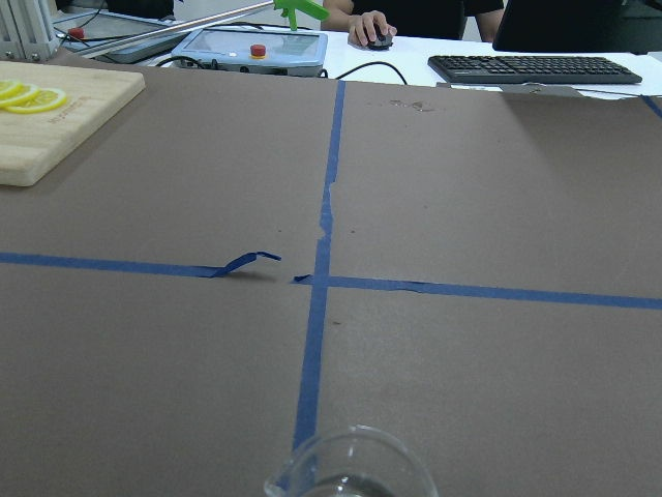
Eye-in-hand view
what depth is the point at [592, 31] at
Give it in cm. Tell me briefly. The range from the camera to the point at [592, 31] is 67.7 centimetres.
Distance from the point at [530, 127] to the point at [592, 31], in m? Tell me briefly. The distance separating the point at [592, 31] and the point at [530, 127] is roughly 0.259 metres.
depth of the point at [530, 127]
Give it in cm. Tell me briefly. The camera is separated from the point at [530, 127] by 54.5 centimetres.
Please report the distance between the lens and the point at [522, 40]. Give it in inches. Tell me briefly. Relative to the camera, the point at [522, 40] sits at a depth of 26.0 inches.
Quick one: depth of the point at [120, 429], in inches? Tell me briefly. Looking through the camera, the point at [120, 429] is about 8.8 inches away.
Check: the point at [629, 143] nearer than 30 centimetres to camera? No
